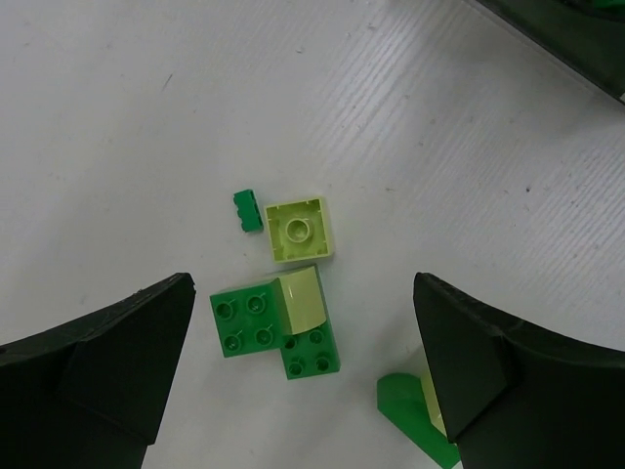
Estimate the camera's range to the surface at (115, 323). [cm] About 9.6cm
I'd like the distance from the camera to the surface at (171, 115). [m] About 0.230m
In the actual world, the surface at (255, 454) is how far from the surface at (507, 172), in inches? About 8.9in
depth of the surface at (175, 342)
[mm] About 136mm
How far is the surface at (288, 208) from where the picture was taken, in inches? About 8.1in
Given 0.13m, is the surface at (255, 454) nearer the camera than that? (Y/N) N
